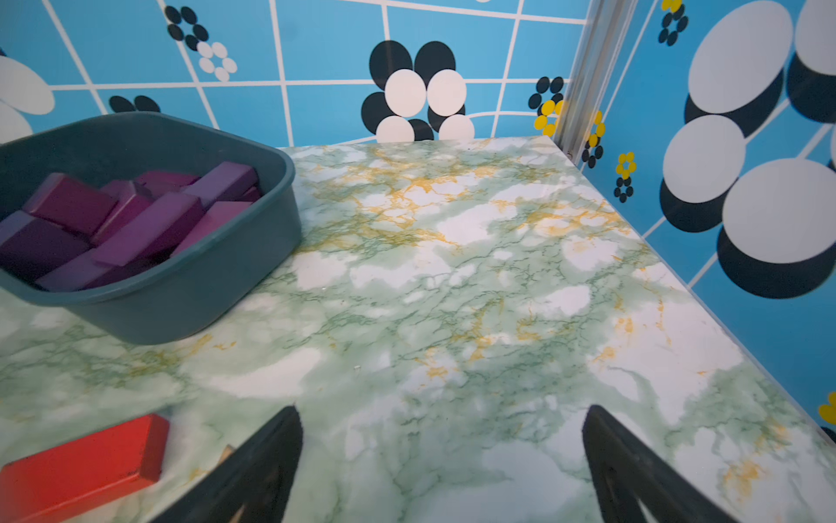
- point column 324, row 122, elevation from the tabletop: 2 centimeters
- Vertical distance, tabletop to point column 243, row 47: 10 centimeters
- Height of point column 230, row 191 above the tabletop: 4 centimeters
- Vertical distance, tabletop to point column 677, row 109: 9 centimeters
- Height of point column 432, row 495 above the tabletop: 0 centimeters
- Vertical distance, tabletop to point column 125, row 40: 11 centimeters
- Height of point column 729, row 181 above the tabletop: 6 centimeters
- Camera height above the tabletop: 19 centimeters
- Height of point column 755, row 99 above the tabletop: 12 centimeters
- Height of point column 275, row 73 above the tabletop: 8 centimeters
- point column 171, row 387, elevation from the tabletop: 0 centimeters
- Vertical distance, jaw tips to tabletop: 8 centimeters
